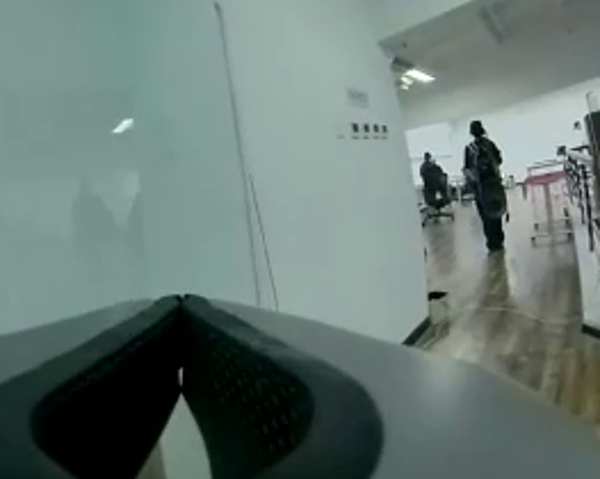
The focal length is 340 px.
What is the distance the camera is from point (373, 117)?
84.08 inches

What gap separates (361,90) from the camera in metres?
2.034

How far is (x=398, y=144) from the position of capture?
2416 millimetres

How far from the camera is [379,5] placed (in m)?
2.217

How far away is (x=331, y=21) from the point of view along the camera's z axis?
182.4 cm

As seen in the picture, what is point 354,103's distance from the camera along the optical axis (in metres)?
1.955

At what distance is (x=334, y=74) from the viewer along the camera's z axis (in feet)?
5.857

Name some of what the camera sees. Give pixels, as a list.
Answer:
- glass door [28, 110]
